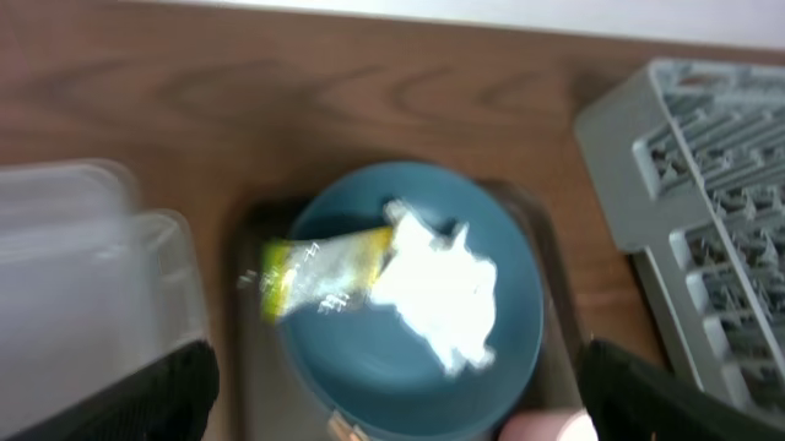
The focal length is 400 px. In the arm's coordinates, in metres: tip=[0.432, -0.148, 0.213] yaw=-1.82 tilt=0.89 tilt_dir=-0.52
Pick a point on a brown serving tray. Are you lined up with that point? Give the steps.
Brown serving tray: at (282, 415)
Where the gripper would land if lowered vertically: (305, 373)
Error right in the image ≈ -0.008 m
Error up in the image ≈ -0.027 m
Image right, in the arm's axes = (cos(yaw), sin(yaw)) = (cos(-1.82), sin(-1.82)) = (-0.247, -0.969)
Image up, in the arm's axes = (-sin(yaw), cos(yaw)) = (0.969, -0.247)
Move = error right · image right + error up · image up = -0.008 · (-0.247, -0.969) + (-0.027) · (0.969, -0.247) = (-0.024, 0.014) m
Target = tip + move = (0.432, -0.148) + (-0.024, 0.014) = (0.408, -0.134) m
Distance to move = √((-0.024)² + 0.014²) = 0.028 m
Lined up (within 0.02 m)? 0.028 ≥ 0.02, so no
